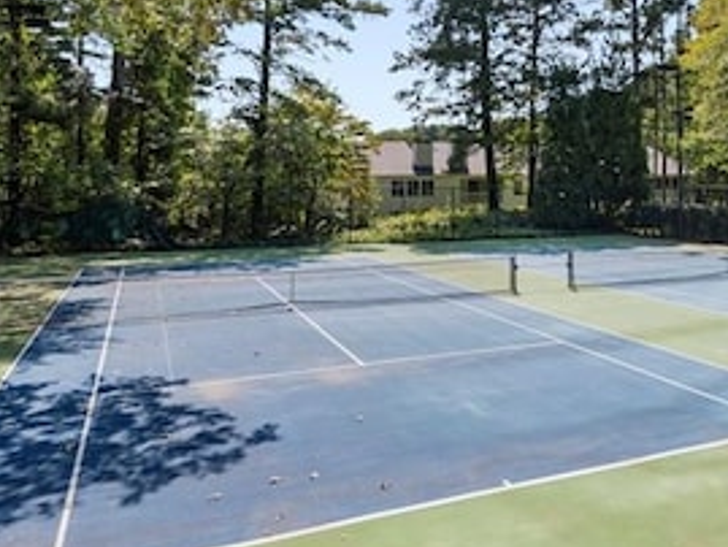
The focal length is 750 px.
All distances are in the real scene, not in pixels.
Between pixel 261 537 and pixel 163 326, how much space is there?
9.03 metres

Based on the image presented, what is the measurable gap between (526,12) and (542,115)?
5.46 metres

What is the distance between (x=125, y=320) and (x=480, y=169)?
40.1m

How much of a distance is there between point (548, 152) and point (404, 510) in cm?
3162

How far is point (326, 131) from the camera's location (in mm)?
32431

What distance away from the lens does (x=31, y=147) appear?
96.0 ft

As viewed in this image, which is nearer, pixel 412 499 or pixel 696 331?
pixel 412 499

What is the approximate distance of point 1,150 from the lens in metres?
27.6

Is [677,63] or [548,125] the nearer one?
[677,63]

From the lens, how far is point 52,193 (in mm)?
29175

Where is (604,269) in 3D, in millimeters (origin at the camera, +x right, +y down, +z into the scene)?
(7023, -153, 20950)

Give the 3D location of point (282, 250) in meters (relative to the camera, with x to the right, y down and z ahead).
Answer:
(-2.95, -1.06, 30.29)

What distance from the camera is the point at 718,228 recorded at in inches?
1104

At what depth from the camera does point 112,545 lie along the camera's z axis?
5.94 m

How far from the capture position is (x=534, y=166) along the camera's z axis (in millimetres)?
37689

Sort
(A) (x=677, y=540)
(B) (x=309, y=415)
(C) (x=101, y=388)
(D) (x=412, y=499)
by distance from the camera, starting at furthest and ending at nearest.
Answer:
(C) (x=101, y=388) > (B) (x=309, y=415) > (D) (x=412, y=499) > (A) (x=677, y=540)

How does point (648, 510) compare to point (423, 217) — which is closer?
point (648, 510)

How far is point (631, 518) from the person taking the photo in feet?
18.7

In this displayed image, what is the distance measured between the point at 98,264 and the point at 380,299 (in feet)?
42.5

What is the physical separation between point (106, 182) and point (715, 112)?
23.2 meters

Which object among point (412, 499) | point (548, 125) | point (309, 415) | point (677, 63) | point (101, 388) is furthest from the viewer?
point (548, 125)

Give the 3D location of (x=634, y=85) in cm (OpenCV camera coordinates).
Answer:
(1390, -962, 3587)

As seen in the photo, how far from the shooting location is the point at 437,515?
237 inches
